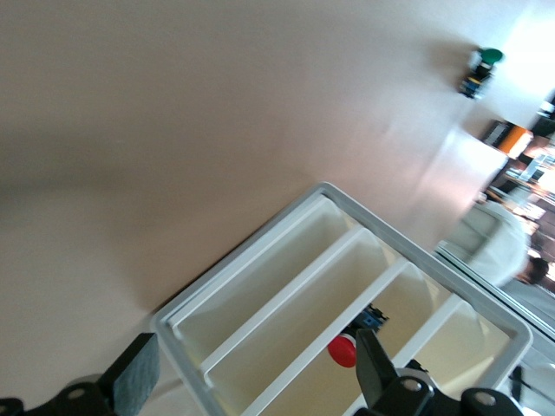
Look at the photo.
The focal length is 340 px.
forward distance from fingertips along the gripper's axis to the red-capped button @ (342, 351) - 7 in
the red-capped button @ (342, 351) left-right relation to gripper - right
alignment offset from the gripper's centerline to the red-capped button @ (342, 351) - 3 in right; 4 in down
